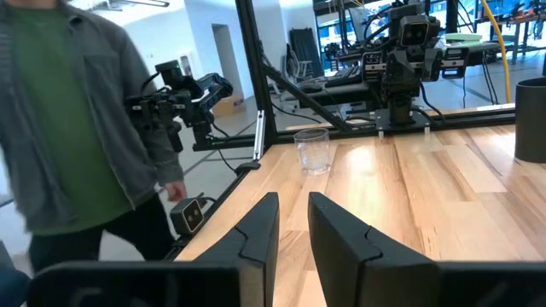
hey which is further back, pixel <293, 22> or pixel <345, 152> Pixel <293, 22>.
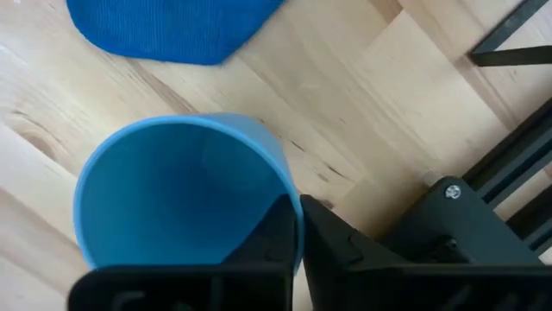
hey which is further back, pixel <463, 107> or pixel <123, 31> Pixel <463, 107>.
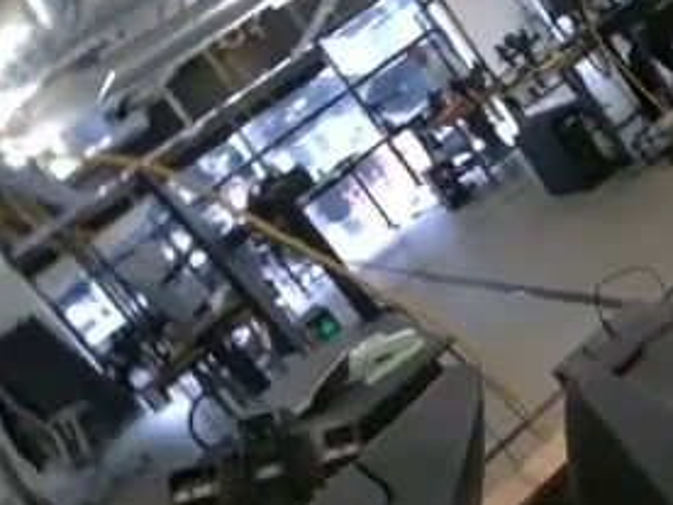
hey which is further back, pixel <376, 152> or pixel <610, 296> Pixel <376, 152>.
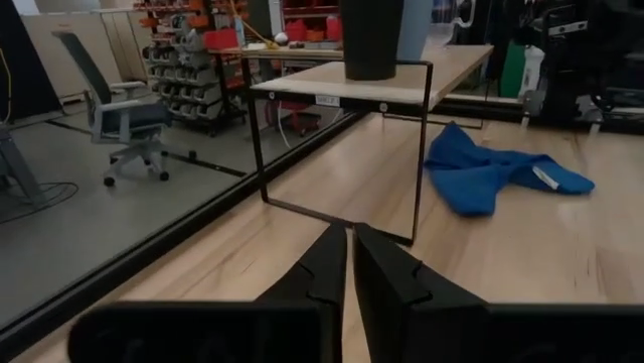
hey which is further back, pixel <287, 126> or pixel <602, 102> Pixel <287, 126>.
